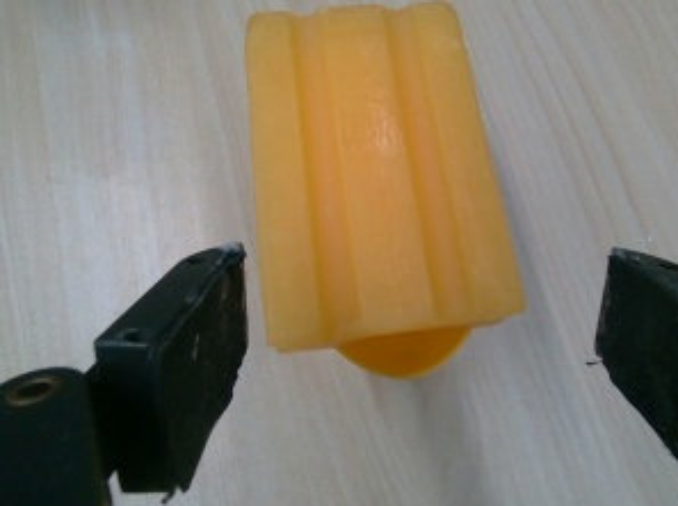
Edge to edge, the orange ridged rectangular block spans 6.8 cm.
The orange ridged rectangular block is at a depth of 13.7 cm.
